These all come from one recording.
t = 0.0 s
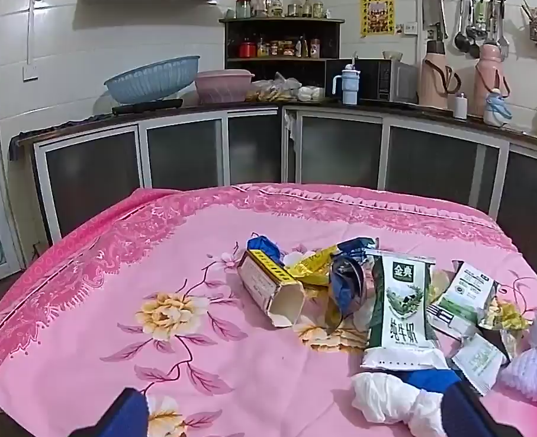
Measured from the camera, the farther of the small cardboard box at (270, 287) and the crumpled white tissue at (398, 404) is the small cardboard box.
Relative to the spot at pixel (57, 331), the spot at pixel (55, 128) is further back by 117.4 centimetres.
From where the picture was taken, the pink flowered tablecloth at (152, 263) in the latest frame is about 54.8 centimetres away.
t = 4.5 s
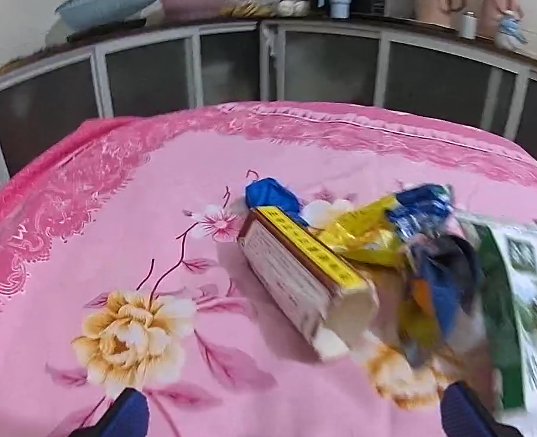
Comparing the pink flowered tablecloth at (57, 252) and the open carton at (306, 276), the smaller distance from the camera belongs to the open carton.
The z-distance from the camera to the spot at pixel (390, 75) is 139.5 centimetres.
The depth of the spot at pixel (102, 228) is 34.6 centimetres.
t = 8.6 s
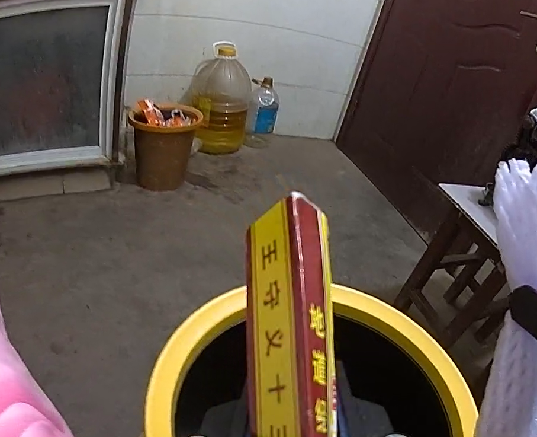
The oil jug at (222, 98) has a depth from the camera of 154.6 centimetres.
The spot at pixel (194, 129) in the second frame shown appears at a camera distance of 57.4 centimetres.
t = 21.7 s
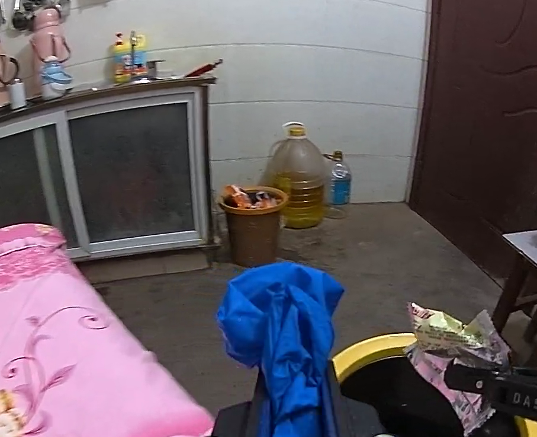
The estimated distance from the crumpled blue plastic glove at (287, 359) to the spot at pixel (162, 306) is 124.5 centimetres.
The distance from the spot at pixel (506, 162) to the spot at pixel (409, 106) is 75.6 centimetres.
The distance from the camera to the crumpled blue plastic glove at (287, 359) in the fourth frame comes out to 9.7 centimetres.
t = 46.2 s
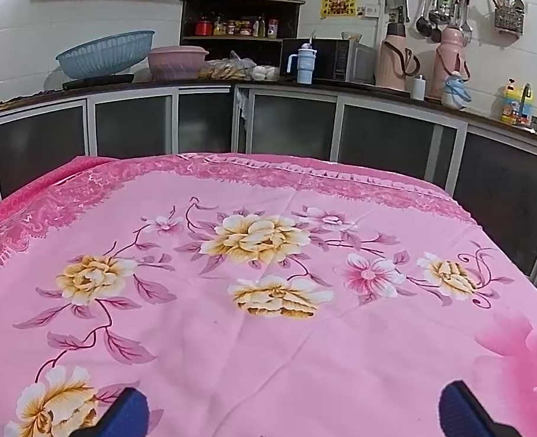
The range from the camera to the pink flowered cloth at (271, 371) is 25.1 centimetres.
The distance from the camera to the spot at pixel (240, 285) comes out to 36.4 centimetres.
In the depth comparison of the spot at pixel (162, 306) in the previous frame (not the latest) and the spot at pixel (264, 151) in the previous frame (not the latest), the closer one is the spot at pixel (162, 306) in the previous frame (not the latest).
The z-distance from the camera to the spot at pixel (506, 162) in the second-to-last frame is 130.4 centimetres.
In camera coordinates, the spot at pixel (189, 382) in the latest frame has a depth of 23.4 centimetres.
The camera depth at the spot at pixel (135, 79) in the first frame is 164.2 centimetres.
